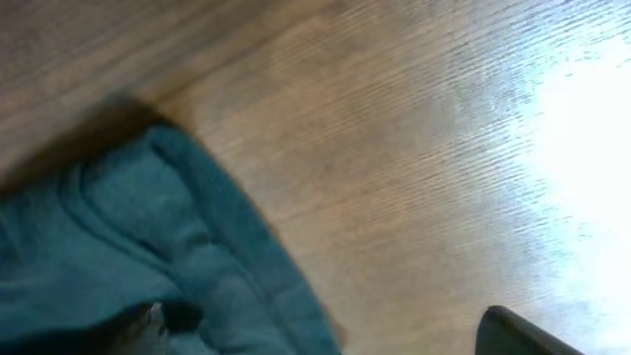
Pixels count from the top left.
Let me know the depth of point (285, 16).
~0.139 m
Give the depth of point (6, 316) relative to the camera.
~0.231 m
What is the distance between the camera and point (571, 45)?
~0.140 m
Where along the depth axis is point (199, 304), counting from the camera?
~0.224 m
